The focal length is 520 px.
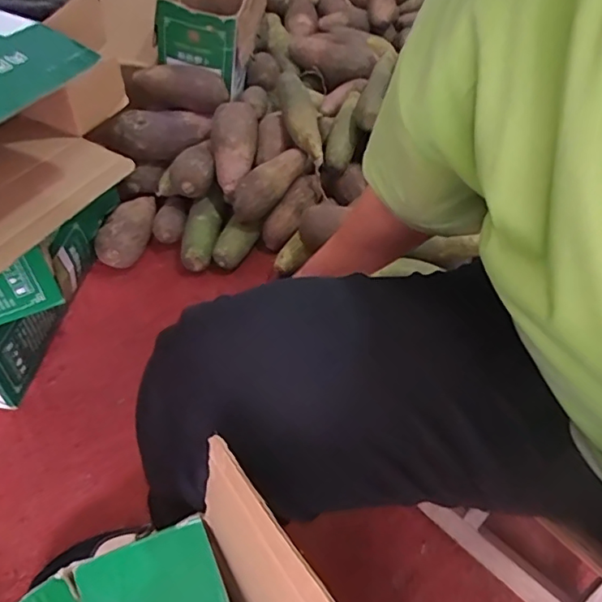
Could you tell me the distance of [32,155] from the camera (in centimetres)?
59.8

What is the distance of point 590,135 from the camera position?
208mm

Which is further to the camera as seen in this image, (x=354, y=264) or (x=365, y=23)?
(x=365, y=23)

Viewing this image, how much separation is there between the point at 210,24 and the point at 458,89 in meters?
0.778

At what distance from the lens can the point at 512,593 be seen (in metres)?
0.592

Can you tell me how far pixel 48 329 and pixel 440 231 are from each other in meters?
0.578

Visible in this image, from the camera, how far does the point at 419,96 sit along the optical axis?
0.922 feet

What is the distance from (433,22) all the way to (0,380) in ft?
2.059

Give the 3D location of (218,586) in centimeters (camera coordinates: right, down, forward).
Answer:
(-4.2, 14.4, 26.3)

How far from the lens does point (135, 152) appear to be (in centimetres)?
92.7

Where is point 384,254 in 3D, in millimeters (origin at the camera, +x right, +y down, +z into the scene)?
(90, -50, 554)

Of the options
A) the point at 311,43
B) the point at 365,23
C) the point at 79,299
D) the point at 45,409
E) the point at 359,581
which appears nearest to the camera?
the point at 359,581

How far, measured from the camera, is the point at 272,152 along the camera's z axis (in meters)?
0.884

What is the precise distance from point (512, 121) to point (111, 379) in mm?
646

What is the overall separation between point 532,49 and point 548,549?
0.588 metres

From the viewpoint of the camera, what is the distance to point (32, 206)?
20.95 inches

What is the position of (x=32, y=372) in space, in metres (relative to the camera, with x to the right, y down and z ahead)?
(-0.369, 0.099, 0.715)

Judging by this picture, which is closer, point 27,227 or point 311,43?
point 27,227

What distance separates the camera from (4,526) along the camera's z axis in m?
0.600

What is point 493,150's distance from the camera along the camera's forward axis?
0.828 feet

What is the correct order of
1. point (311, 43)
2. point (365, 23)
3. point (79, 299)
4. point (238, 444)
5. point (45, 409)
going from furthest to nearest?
point (365, 23), point (311, 43), point (79, 299), point (45, 409), point (238, 444)

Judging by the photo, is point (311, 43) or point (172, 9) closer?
point (172, 9)

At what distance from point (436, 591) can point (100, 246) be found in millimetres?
667
